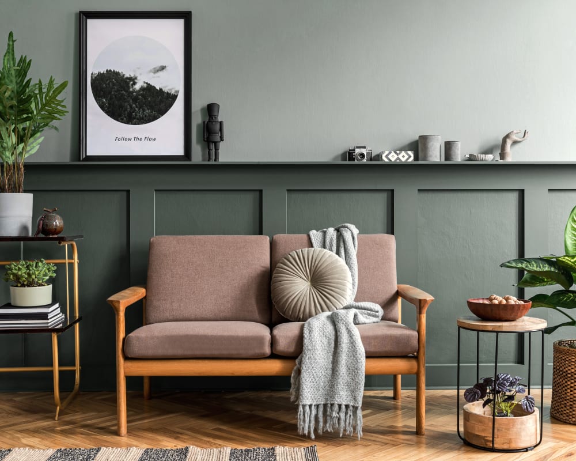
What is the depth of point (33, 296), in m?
2.822
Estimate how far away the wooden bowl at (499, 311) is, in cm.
240.2
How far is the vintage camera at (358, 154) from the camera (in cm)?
324.0
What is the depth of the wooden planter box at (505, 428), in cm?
235.2
